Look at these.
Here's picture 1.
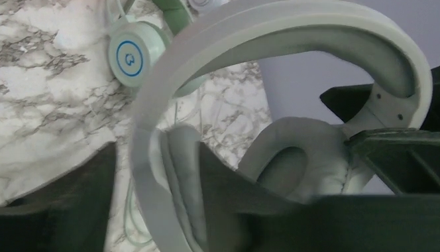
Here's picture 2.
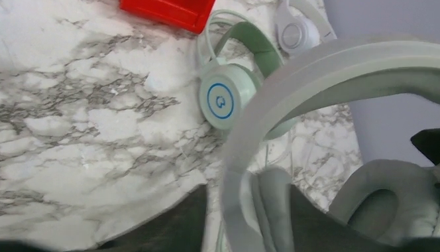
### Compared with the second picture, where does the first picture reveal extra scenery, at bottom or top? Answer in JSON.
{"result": "bottom"}

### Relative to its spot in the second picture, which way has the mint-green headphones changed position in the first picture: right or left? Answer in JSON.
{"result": "left"}

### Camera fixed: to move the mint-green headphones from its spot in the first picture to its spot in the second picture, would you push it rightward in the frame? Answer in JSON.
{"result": "yes"}

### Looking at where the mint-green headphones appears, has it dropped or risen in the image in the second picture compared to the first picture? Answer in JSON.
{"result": "dropped"}

